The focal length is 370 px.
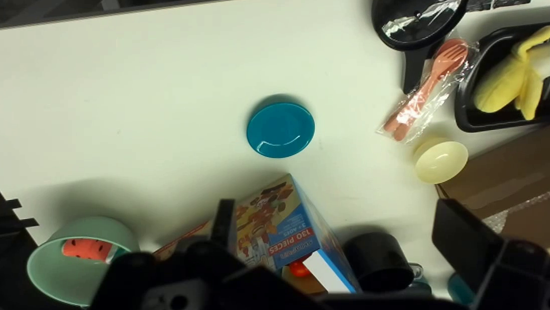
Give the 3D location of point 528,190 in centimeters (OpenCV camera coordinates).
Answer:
(37.0, 5.3, 55.1)

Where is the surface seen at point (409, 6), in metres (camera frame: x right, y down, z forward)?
(0.160, -0.177, 0.451)

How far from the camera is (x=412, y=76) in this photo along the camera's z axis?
1.693ft

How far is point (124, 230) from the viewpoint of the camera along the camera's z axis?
1.862 ft

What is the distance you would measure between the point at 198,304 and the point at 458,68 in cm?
50.5

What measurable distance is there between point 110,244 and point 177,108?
0.773 ft

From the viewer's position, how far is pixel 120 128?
0.51 m

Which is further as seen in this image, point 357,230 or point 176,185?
point 357,230

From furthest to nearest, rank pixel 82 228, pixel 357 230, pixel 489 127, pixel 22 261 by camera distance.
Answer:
pixel 22 261, pixel 357 230, pixel 489 127, pixel 82 228

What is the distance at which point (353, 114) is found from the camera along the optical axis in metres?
0.55

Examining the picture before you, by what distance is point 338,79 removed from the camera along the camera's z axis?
1.695ft

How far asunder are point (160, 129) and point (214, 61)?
0.419 feet

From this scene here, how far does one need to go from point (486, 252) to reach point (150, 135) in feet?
1.55

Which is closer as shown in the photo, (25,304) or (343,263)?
(343,263)

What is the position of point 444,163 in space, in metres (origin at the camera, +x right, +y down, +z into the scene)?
(0.269, 0.014, 0.595)

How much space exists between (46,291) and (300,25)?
0.54m

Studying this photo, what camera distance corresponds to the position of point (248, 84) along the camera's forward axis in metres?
0.50

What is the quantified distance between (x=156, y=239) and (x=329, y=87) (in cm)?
39.6

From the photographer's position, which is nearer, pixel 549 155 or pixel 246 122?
pixel 246 122

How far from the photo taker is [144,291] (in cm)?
9.4

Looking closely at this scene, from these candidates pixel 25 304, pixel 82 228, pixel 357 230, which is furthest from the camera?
pixel 25 304

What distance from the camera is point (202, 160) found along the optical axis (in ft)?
1.84

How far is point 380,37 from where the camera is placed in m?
0.47
